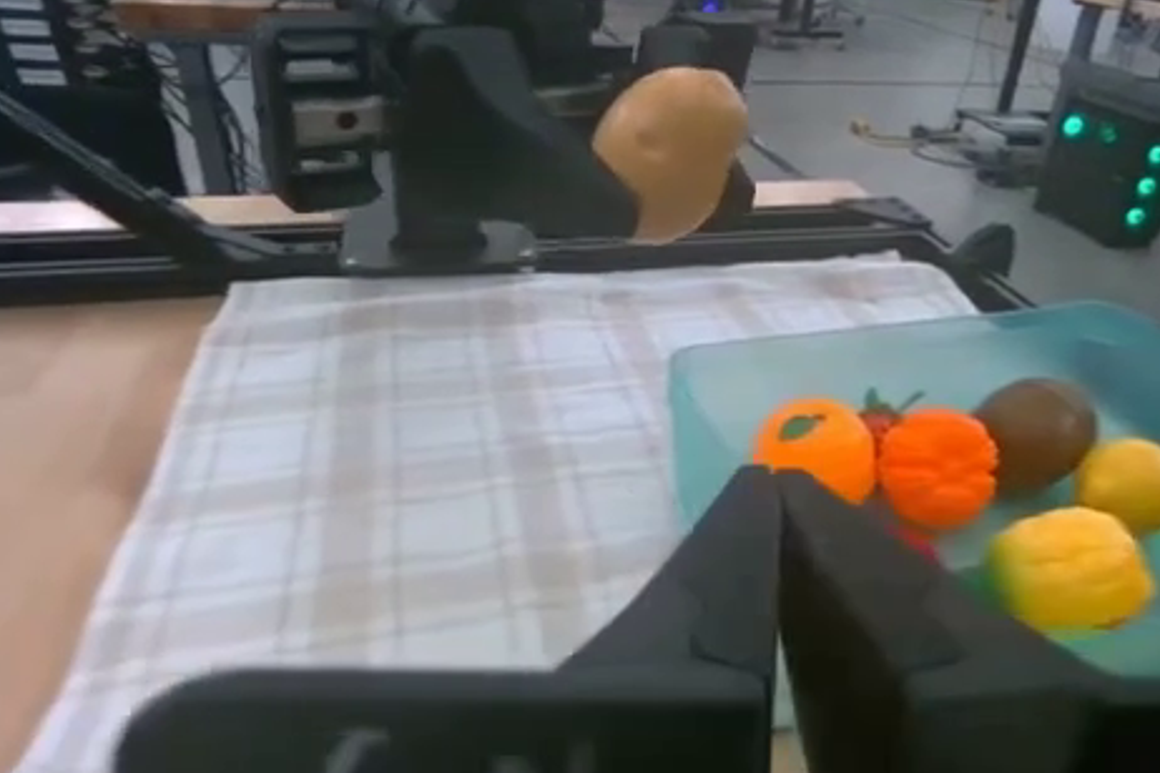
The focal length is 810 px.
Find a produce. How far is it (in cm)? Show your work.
Location: (1035, 412)
Endpoints: (1026, 381), (1055, 479)
Size in pixels = √((1055 − 1026)² + (479 − 381)²) = 102 px
Real size ≈ 4.8 cm
Depth = focal length × real size / size in pixels = 810 × 4.8 / 102 = 38.1 cm
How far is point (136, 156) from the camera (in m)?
1.709
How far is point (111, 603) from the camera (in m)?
0.296
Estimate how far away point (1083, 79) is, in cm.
341.9
